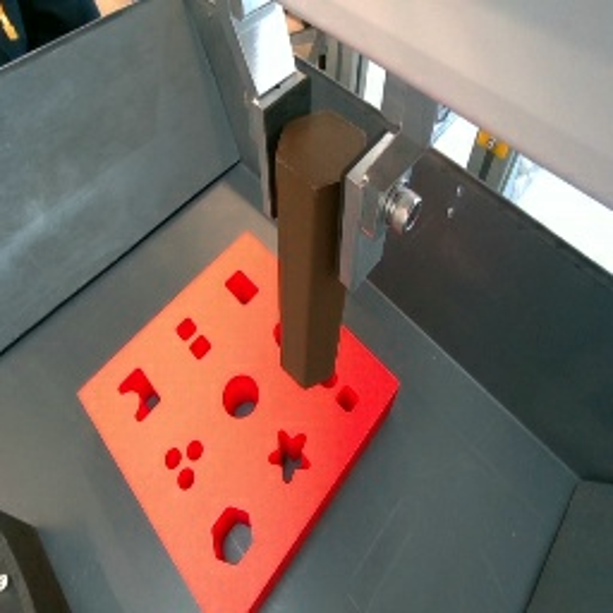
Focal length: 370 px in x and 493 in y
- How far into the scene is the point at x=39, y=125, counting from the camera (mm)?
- Looks like 447 mm.
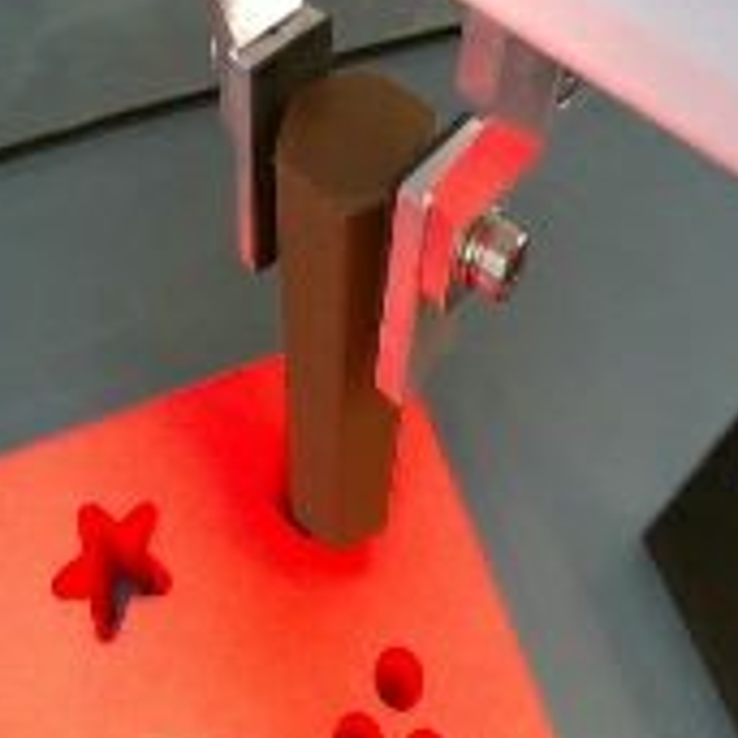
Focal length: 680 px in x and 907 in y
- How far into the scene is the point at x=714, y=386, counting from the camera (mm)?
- Looks like 327 mm.
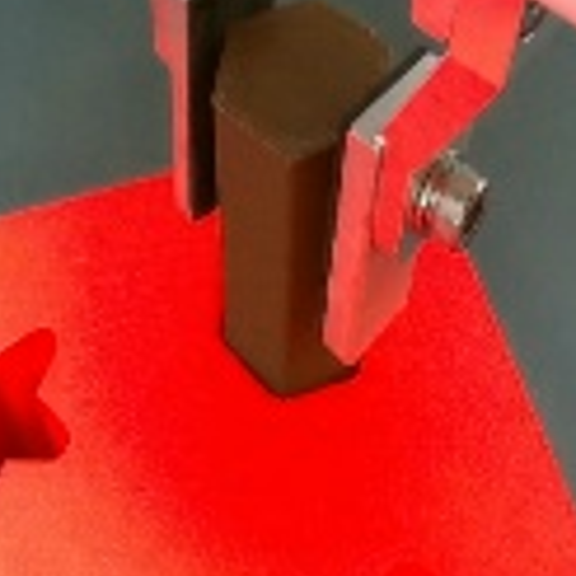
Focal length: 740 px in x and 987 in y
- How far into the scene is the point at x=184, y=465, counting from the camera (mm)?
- Looks like 150 mm.
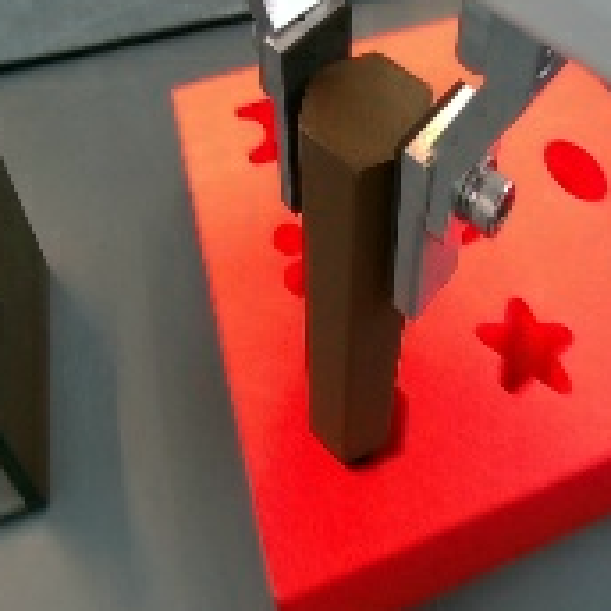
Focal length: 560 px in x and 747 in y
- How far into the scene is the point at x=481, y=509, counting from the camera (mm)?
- Looks like 182 mm.
